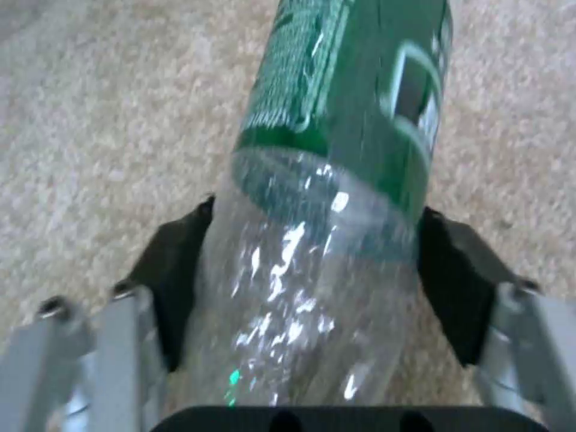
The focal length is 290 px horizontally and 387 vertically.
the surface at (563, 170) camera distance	14 cm
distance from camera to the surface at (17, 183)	14 cm
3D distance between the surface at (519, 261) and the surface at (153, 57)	20 cm
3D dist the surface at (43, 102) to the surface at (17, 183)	4 cm
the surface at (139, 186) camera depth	14 cm
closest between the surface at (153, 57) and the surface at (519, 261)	The surface at (519, 261)
